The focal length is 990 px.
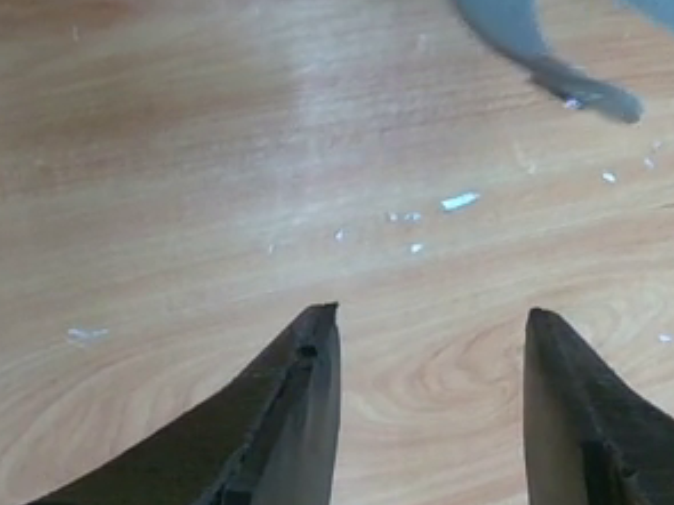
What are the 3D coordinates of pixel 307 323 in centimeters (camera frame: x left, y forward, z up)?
(0.4, 13.6, -1.0)

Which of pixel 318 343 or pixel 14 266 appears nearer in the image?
pixel 318 343

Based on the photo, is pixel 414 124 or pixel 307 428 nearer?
pixel 307 428

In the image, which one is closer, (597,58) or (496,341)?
(597,58)

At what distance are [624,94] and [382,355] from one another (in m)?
0.079

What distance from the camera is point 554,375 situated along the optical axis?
0.112 m

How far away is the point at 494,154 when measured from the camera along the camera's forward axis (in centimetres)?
20.8

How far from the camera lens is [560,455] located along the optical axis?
9.9 centimetres

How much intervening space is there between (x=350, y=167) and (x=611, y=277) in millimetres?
77

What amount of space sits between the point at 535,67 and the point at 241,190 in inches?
2.59

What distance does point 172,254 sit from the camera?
0.192 metres

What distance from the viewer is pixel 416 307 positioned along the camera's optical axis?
217mm

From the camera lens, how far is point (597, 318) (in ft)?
0.783

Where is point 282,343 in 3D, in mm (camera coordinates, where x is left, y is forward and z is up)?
(6, 126, -11)

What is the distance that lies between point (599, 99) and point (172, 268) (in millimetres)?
97

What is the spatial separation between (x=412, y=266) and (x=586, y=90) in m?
0.054

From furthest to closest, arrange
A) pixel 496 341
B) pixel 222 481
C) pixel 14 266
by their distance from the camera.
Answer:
pixel 496 341
pixel 14 266
pixel 222 481

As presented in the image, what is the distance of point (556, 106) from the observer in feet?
0.681

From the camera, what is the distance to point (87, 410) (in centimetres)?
20.1

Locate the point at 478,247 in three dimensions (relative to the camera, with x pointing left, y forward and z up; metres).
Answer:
(-0.032, 0.217, 0.001)

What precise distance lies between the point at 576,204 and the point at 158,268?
94 mm

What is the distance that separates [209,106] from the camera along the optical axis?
18.2 cm

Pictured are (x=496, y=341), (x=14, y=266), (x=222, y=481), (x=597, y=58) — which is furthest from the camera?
(x=496, y=341)
